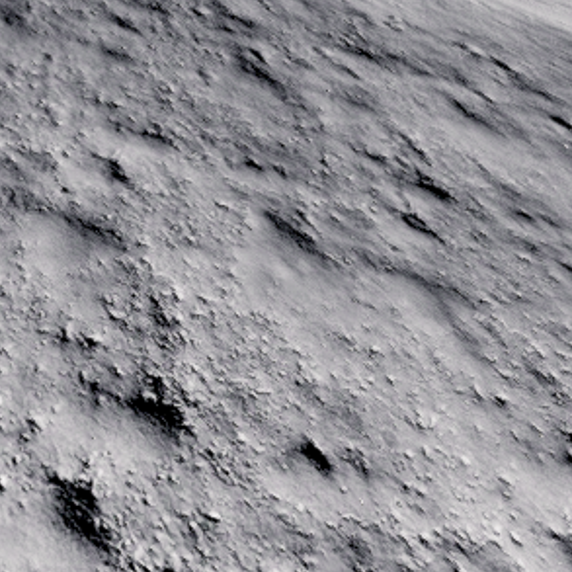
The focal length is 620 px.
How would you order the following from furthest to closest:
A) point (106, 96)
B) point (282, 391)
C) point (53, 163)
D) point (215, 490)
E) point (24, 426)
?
1. point (106, 96)
2. point (53, 163)
3. point (282, 391)
4. point (215, 490)
5. point (24, 426)

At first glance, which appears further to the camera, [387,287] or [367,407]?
[387,287]

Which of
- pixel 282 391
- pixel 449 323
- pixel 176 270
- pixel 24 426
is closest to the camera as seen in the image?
pixel 24 426

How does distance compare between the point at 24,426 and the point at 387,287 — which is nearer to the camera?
the point at 24,426

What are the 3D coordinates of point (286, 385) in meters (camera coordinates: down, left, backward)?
(0.87, 0.05, -6.11)

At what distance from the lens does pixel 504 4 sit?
18.5 meters

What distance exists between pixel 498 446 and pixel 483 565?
1.26 metres

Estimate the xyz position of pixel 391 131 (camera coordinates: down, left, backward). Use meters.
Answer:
(-2.55, -1.65, -10.39)

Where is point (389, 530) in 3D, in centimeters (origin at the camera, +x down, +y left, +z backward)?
(183, -72, -552)

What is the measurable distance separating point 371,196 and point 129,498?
550 centimetres

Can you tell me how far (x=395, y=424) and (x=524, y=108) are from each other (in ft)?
28.9

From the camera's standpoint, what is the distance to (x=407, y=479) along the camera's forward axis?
5.95 meters

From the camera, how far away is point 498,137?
11.5m

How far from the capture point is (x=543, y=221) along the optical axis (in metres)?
9.99

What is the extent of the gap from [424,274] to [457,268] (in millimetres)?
564

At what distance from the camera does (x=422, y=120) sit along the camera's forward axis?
11.0m

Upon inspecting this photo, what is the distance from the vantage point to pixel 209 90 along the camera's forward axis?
939cm

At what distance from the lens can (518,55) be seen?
14999mm

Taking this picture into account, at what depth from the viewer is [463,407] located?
6.80 m

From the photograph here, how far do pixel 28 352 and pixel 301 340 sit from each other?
8.81 feet

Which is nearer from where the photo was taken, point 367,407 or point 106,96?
point 367,407

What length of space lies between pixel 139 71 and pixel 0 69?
2.14m

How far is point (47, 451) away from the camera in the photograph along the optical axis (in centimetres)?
476
